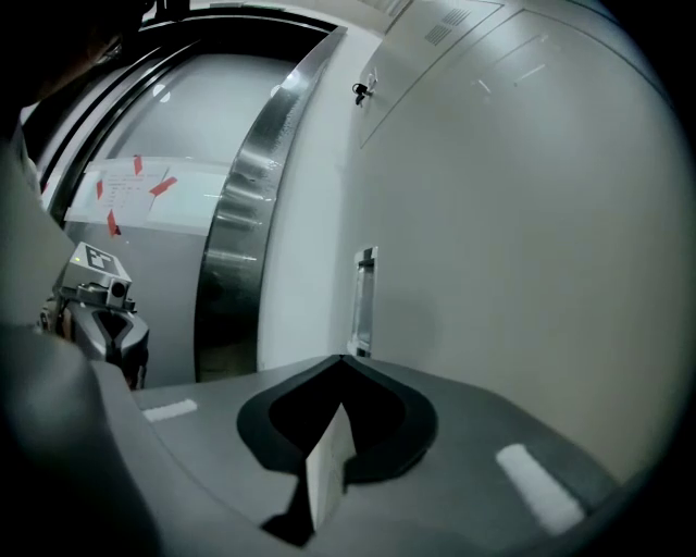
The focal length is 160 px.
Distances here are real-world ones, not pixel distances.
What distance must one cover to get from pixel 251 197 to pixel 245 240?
6.3cm

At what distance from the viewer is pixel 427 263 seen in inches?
3.85

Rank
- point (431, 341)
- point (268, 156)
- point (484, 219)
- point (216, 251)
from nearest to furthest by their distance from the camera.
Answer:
1. point (484, 219)
2. point (431, 341)
3. point (216, 251)
4. point (268, 156)

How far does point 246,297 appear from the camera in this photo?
0.608ft

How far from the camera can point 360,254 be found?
0.174 metres

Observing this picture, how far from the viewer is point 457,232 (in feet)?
0.267

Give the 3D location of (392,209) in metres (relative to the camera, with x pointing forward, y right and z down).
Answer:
(0.136, 0.038, -0.059)

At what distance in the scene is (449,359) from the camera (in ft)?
0.245

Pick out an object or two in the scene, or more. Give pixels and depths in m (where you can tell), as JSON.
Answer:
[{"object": "steel column", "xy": [234, 239], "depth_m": 0.181}, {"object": "handle", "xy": [365, 296]}]

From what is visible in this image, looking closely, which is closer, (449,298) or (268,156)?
(449,298)

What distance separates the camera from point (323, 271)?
24.3 centimetres

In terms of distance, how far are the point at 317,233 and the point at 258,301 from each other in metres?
0.129

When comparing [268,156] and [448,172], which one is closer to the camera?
[448,172]

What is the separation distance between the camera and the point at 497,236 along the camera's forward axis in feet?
0.199

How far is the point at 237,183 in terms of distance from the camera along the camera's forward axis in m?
0.183

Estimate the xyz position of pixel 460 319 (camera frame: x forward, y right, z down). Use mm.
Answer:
(74, 58, 22)

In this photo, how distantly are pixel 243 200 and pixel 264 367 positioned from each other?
0.226 meters
